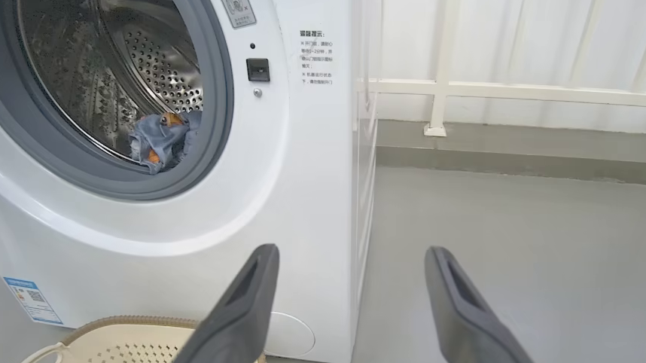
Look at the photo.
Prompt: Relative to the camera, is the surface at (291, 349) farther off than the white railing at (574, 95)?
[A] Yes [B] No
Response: [B] No

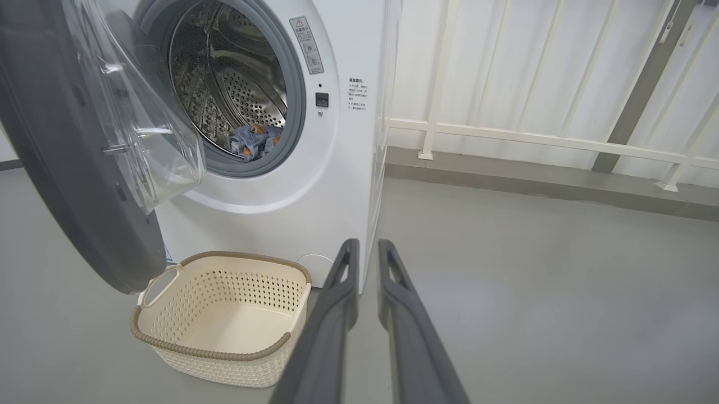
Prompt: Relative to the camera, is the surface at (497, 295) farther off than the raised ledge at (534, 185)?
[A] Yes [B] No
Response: [B] No

